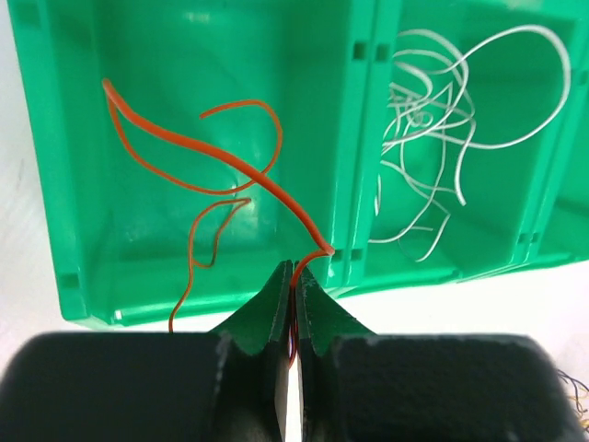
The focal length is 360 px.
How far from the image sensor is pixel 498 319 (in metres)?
0.360

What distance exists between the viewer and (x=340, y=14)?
0.464 ft

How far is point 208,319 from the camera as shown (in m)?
0.249

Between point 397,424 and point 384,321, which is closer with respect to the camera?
point 397,424

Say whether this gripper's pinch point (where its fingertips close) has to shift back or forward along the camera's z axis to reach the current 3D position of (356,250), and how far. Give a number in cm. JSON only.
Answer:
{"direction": "forward", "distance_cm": 2.4}

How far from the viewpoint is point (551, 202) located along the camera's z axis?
207 millimetres

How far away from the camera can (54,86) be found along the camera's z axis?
0.370 ft

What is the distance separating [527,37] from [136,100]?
207 millimetres

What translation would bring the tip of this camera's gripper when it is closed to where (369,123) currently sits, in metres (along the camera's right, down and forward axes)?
(0.032, -0.061, 0.003)

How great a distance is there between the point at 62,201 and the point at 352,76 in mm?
118

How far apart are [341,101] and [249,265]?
11.8cm

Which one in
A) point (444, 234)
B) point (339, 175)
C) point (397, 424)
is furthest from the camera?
point (444, 234)

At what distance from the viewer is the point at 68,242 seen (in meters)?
0.130

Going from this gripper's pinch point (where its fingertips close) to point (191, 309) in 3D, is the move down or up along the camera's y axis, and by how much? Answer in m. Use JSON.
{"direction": "down", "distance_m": 0.028}

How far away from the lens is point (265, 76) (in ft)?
0.671

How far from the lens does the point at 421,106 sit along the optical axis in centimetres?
21.6

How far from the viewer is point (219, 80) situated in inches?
7.79

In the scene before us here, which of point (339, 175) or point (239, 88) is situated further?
point (239, 88)

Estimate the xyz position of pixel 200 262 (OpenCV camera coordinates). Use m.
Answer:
(-0.059, 0.022, 0.222)

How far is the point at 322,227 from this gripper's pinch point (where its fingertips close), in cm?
3.1

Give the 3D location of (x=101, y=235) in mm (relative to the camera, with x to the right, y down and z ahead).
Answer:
(-93, 4, 171)

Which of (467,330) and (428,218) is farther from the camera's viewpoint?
(467,330)

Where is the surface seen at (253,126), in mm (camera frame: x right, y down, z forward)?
(-26, -59, 212)

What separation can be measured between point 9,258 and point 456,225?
27.5cm

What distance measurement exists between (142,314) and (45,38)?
128 millimetres

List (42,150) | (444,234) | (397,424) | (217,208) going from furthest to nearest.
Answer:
(444,234)
(217,208)
(42,150)
(397,424)

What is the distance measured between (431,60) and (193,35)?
142 mm
